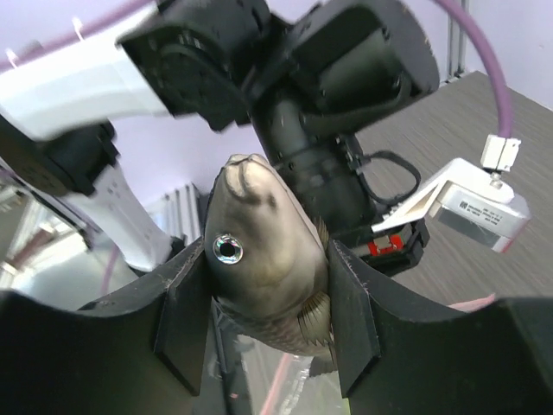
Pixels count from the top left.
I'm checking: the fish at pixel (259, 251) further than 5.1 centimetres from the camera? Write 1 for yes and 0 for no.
1
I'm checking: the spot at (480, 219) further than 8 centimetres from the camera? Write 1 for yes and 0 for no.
1
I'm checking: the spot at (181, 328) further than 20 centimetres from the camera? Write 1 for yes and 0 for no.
0
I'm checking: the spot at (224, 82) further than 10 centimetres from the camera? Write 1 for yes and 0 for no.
1
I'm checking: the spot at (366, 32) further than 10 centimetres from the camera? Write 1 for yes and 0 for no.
1
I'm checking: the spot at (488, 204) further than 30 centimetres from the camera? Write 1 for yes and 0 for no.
0
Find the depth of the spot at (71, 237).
90.4 centimetres.
